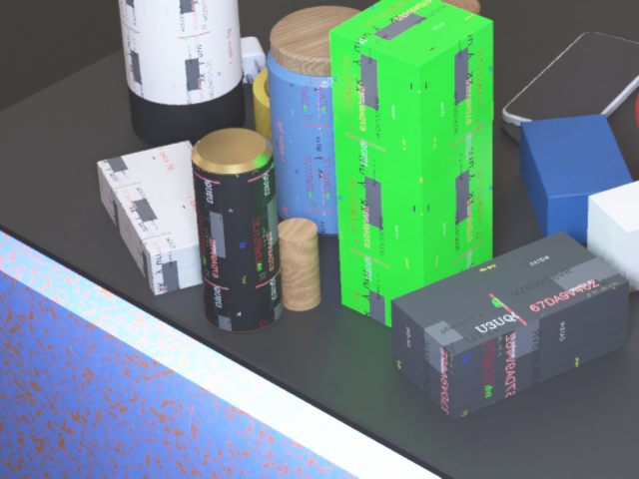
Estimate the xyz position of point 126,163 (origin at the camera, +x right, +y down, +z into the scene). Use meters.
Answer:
(-0.139, -0.055, 1.637)

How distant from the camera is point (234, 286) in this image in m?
1.491

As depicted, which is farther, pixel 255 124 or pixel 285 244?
pixel 255 124

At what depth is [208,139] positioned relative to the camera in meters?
1.469

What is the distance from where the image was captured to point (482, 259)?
151.6 cm

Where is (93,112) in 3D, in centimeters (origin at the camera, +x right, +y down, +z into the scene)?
(-17.6, -9.9, 176.5)

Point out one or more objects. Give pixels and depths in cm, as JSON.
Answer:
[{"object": "box", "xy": [410, 148], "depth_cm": 141.9}, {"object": "cylinder", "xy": [300, 263], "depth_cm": 151.5}]

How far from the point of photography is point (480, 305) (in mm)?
1443

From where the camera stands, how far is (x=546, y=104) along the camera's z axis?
5.675 feet

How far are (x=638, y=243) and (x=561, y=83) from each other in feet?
0.882

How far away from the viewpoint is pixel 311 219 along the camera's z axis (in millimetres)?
1598

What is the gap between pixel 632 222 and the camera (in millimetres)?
1518

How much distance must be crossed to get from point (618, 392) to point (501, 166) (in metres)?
0.279

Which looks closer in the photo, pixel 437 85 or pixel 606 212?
pixel 437 85

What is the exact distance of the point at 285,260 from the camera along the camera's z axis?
1.517m

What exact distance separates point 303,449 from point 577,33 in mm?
998

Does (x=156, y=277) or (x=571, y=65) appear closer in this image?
(x=156, y=277)

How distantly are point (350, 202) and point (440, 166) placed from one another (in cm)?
7.7
